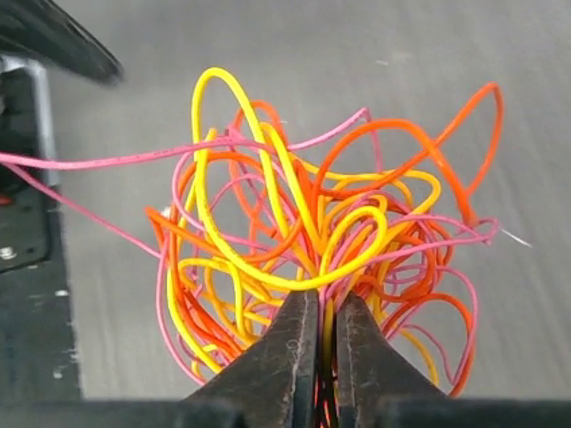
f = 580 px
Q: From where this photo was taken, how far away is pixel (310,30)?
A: Approximately 21.2 inches
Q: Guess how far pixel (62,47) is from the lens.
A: Approximately 9.3 inches
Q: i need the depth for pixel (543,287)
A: Approximately 16.6 inches
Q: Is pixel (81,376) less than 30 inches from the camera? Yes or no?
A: Yes
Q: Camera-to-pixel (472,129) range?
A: Approximately 18.6 inches
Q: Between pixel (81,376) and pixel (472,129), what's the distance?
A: Approximately 15.2 inches
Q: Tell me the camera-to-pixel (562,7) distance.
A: Approximately 19.0 inches
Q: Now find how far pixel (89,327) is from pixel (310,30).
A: Approximately 12.9 inches
